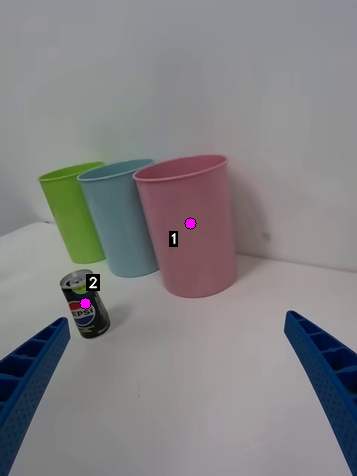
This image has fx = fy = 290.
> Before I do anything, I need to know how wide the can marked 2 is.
49 millimeters
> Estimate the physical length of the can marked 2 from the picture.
113 millimeters
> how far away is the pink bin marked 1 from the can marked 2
203 millimeters
